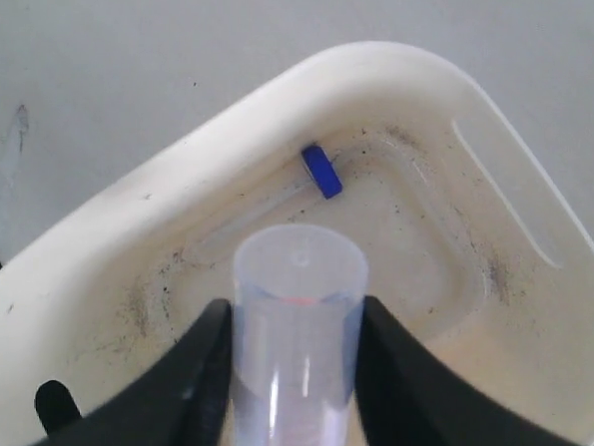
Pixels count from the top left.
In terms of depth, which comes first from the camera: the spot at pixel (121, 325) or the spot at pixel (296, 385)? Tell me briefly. Looks like the spot at pixel (296, 385).
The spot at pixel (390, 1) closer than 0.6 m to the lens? Yes
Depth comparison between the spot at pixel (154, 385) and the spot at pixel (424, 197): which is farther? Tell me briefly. The spot at pixel (424, 197), by depth.
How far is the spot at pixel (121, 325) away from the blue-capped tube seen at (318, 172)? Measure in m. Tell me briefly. Around 0.163 m, point to point.
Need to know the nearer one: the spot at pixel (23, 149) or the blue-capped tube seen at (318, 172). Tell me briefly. The blue-capped tube seen at (318, 172) is in front.
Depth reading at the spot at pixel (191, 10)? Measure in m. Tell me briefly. It's 0.346 m away.
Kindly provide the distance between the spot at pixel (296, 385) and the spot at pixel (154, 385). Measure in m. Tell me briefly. 0.042 m
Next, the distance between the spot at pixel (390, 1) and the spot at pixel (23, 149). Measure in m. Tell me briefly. Estimated: 0.283 m.
